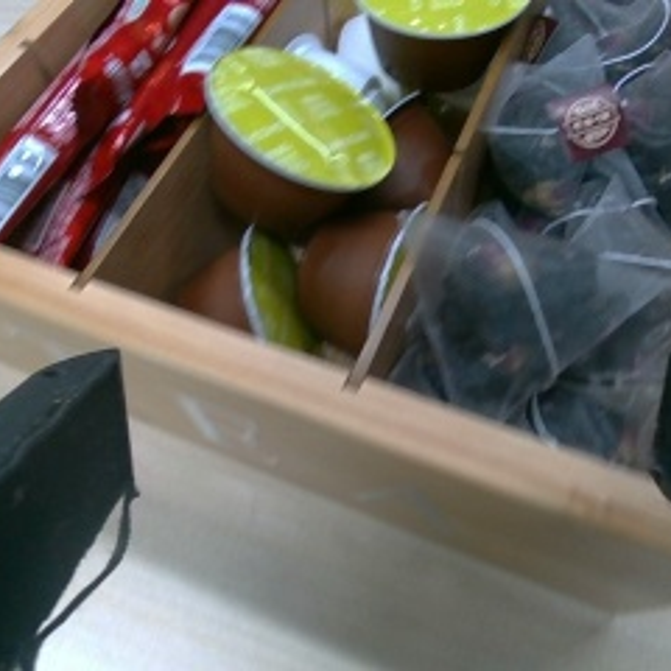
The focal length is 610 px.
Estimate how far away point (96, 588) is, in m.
0.18
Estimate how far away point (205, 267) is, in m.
0.17
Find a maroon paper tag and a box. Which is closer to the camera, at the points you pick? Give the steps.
Maroon paper tag: pixel (588, 113), depth ≈ 17.6 cm
Box: pixel (521, 501), depth ≈ 11.6 cm
Compare the depths: 11.6 < 17.6
Closer to the camera: box
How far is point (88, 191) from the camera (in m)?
0.18
